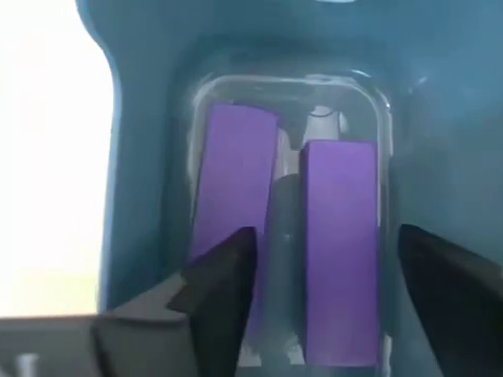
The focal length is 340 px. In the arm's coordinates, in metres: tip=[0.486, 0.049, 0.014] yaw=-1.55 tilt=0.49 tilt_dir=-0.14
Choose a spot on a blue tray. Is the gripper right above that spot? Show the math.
Blue tray: at (140, 208)
Where the gripper would land: (327, 242)
Error right in the picture: about -0.056 m
Error up in the picture: about 0.009 m
Picture right, in the arm's axes = (cos(yaw), sin(yaw)) = (cos(-1.55), sin(-1.55)) = (0.021, -1.000)
Picture up, in the arm's axes = (-sin(yaw), cos(yaw)) = (1.000, 0.021)
Move = error right * picture right + error up * picture up = -0.056 * (0.021, -1.000) + 0.009 * (1.000, 0.021) = (0.008, 0.056) m
New position = tip + move = (0.486, 0.049) + (0.008, 0.056) = (0.494, 0.105) m
Length of the move = sqrt(0.008^2 + 0.056^2) = 0.057 m
Lined up (within 0.02 m)? 0.057 >= 0.02, so no
